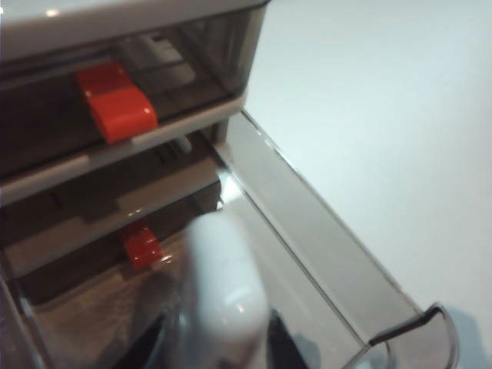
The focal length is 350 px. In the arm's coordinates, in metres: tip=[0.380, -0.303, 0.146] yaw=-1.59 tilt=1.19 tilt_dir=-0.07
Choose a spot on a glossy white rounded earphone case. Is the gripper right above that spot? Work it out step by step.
Glossy white rounded earphone case: pixel (222, 296)
Spot straight below the gripper: (218, 325)
Error right in the picture ≈ -0.001 m
Error up in the picture ≈ 0.002 m
Picture right, in the arm's axes = (cos(yaw), sin(yaw)) = (cos(-1.59), sin(-1.59)) = (-0.019, -1.000)
Picture up, in the arm's axes = (-sin(yaw), cos(yaw)) = (1.000, -0.019)
Move = error right × picture right + error up × picture up = -0.001 × (-0.019, -1.000) + 0.002 × (1.000, -0.019) = (0.002, 0.001) m
Goal = tip + move = (0.380, -0.303) + (0.002, 0.001) = (0.382, -0.302) m
Length of the move = √(0.002² + 0.001²) = 0.002 m
Lined up (within 0.02 m)? 0.002 < 0.02, so yes
